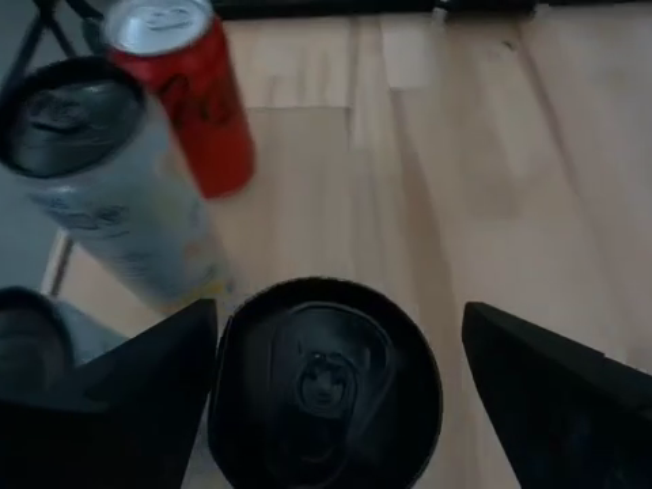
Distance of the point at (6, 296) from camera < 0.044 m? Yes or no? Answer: No.
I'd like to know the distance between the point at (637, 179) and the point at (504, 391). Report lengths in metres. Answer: distance from the point at (637, 179) to the point at (504, 391) is roughly 0.370 m
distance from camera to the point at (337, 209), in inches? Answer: The point at (337, 209) lies at roughly 12.2 in from the camera.
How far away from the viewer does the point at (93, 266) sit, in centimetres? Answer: The distance between the lens and the point at (93, 266) is 29.5 cm.
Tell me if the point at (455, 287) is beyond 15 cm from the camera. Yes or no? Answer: Yes.
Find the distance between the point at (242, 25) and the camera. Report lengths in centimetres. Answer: In camera coordinates, the point at (242, 25) has a depth of 49.0 cm.
